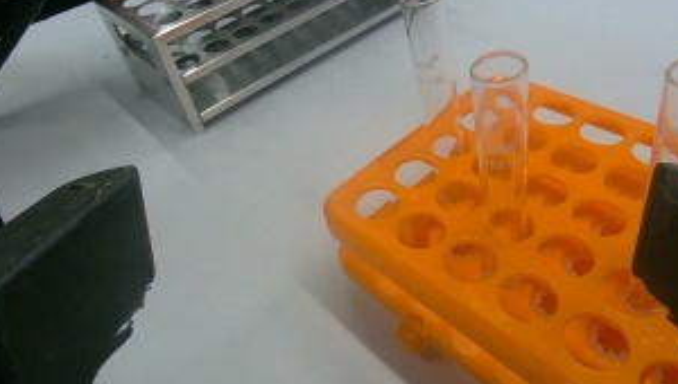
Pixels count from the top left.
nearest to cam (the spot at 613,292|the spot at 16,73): spot at 613,292
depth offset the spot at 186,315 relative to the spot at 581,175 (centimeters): 4.6
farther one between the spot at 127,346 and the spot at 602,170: spot at 127,346
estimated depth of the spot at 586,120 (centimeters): 20.8
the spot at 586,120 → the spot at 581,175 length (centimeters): 3.7
